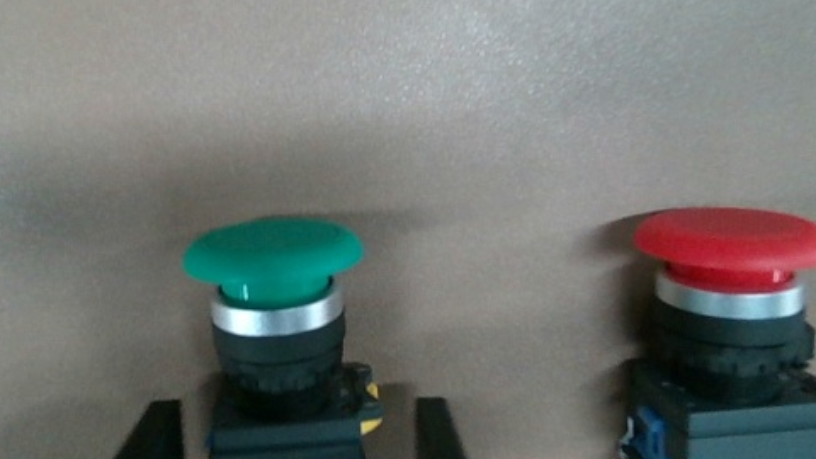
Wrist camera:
Q1. How far are the fingers' ends from the red-capped button? Round it. Reply in plain English. It may not be in the frame, in which case answer None.
A1. My estimate: 11 cm.

Q2. Point to a green-capped button. It may not be in the frame, in which case answer None.
A2. (274, 257)

